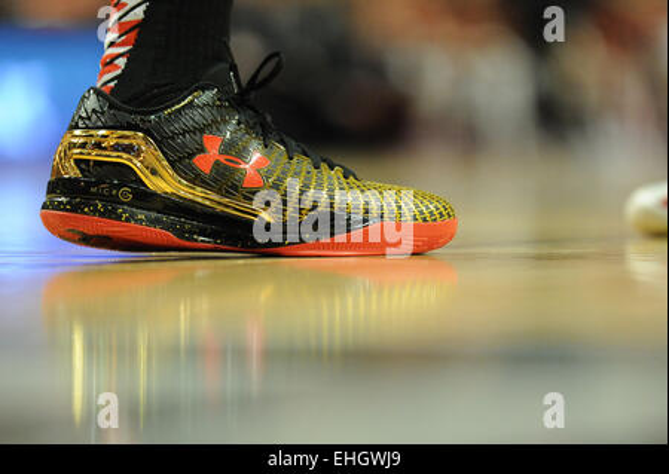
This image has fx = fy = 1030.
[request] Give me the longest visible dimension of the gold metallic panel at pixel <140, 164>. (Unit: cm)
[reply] Roughly 16.2 cm.
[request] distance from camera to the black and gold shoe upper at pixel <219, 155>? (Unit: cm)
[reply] Maybe 78.5 cm.
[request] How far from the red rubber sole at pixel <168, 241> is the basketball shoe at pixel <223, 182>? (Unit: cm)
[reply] About 6.2 cm apart.
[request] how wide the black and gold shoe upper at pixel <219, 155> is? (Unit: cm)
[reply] Close to 10.7 cm.
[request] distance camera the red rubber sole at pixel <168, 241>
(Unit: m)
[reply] It's roughly 0.762 m from the lens.
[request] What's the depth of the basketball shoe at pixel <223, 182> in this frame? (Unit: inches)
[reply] Looks like 30.7 in.
